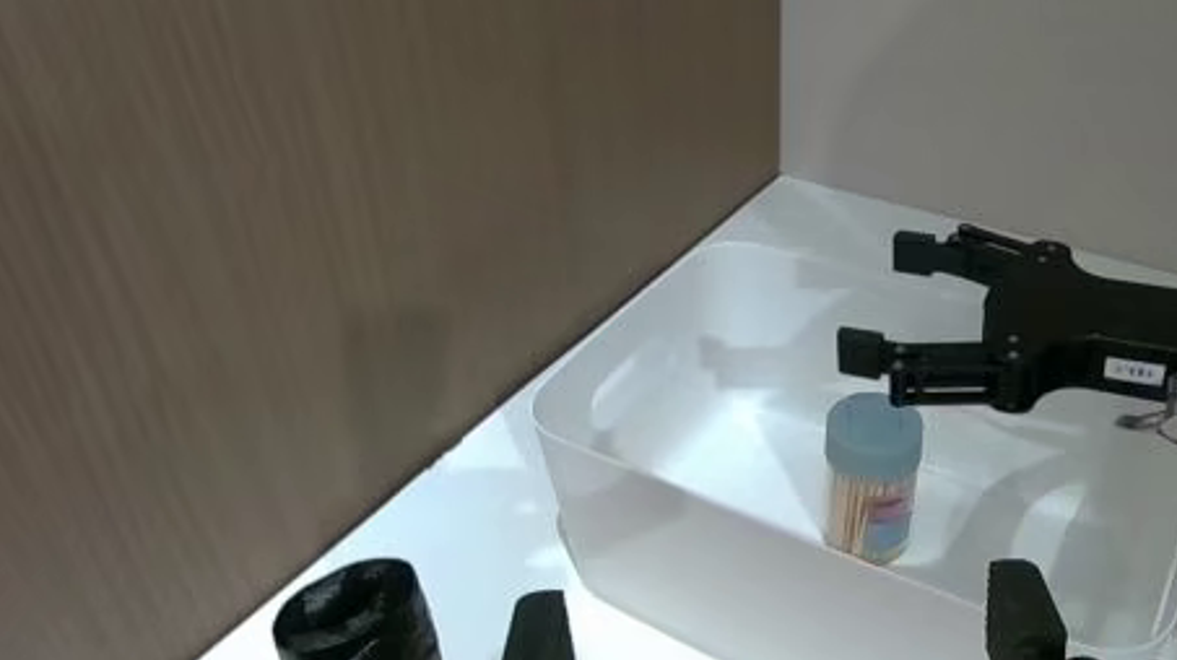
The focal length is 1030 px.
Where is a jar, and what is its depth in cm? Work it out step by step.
Location: (876, 479)
Edges: (830, 475), (915, 482)
Span in pixels = √((915 - 830)² + (482 - 475)²) = 85 px
True span ≈ 4.3 cm
Depth = focal length × true span / span in pixels = 1030 × 4.3 / 85 = 52.1 cm
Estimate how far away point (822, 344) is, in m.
0.617
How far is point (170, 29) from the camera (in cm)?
41.3
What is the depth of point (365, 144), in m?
0.515
